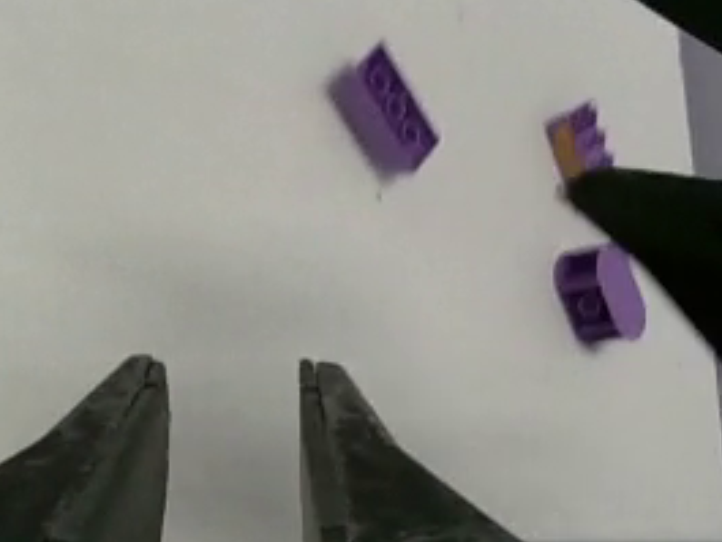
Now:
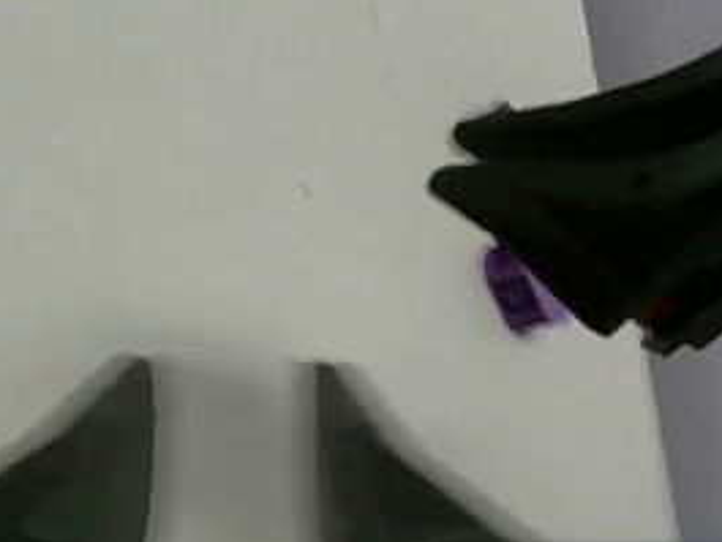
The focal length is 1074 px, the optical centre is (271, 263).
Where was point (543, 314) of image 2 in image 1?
[615, 329]
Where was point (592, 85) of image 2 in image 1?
[676, 81]
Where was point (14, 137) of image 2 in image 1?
[80, 135]
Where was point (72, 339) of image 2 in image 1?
[128, 346]
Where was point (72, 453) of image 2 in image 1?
on the gripper
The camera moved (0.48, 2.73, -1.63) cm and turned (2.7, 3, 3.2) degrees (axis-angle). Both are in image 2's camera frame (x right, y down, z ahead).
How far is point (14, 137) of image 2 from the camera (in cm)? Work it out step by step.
In image 1: (80, 135)
Lens distortion: small
Corrected for the turn = (80, 135) rotated by (-2.7, -3, -3.2) degrees = (17, 197)
Disparity in y = 197 - 137 = 60 px
Pixels from centre = 197 - 263 = -66 px
Depth = (focal length * move down - pixels from centre * move ahead) / disparity = (1074 * 2.73 - (-66) * (-1.63)) / 60 = (2932.02 - 107.58) / 60 = 2824.44 / 60 = 47.1 cm
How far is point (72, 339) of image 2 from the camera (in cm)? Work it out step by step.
In image 1: (128, 346)
Lens distortion: small
Corrected for the turn = (128, 346) rotated by (-2.7, -3, -3.2) degrees = (76, 408)
Disparity in y = 408 - 339 = 69 px
Pixels from centre = 408 - 263 = 145 px
Depth = (focal length * move down - pixels from centre * move ahead) / disparity = (1074 * 2.73 - 145 * (-1.63)) / 69 = (2932.02 - (-236.35)) / 69 = 3168.37 / 69 = 45.9 cm
